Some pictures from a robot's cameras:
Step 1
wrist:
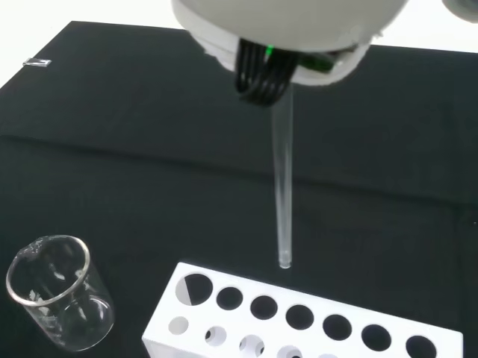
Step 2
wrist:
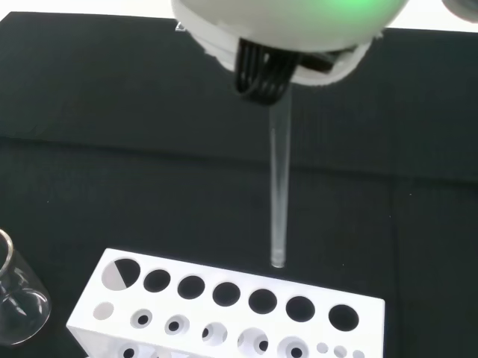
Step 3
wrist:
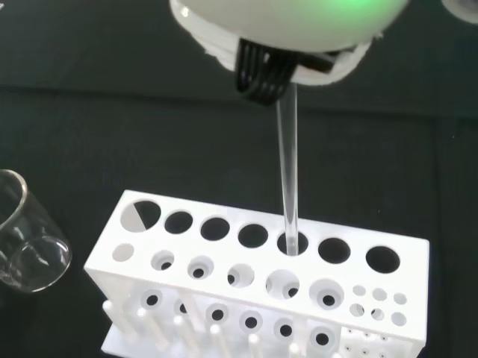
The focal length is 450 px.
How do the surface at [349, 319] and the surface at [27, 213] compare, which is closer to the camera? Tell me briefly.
The surface at [349, 319] is closest.
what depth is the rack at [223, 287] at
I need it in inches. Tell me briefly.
11.9 inches.
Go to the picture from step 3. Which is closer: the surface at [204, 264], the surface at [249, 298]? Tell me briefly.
the surface at [249, 298]
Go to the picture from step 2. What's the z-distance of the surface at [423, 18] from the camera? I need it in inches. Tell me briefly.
Close to 31.0 inches.
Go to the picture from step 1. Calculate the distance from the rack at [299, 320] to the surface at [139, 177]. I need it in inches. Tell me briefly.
~11.8 inches
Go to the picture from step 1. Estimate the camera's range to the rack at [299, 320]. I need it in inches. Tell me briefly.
15.5 inches.
